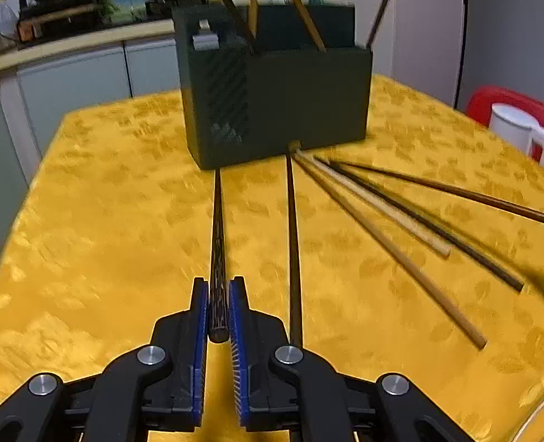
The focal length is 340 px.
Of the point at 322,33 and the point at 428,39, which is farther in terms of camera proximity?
the point at 428,39

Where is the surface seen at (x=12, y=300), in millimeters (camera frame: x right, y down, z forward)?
(-185, 62, 193)

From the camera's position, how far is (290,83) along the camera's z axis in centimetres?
32.4

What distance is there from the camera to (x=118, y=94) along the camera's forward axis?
95.3 centimetres

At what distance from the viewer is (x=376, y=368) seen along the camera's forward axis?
176mm

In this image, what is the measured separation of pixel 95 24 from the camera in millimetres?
945

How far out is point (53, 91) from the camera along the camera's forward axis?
86.4 centimetres

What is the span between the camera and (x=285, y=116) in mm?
345

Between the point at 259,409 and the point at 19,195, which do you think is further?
the point at 19,195

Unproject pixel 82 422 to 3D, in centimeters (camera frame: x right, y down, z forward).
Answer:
(-3.8, 4.4, 5.6)

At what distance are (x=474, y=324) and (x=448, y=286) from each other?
0.122 ft

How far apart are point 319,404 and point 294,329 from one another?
13.6 cm

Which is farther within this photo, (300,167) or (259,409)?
(300,167)

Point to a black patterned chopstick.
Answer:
(217, 237)

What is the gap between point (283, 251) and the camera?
25.2 centimetres

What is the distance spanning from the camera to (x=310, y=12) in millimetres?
328

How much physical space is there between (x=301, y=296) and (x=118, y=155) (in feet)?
0.942

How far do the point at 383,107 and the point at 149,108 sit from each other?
1.245 ft

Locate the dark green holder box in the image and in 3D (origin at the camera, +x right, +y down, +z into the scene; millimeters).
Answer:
(304, 103), at (36, -121, 344)

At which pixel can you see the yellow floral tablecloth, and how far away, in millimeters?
[114, 226], 270 millimeters
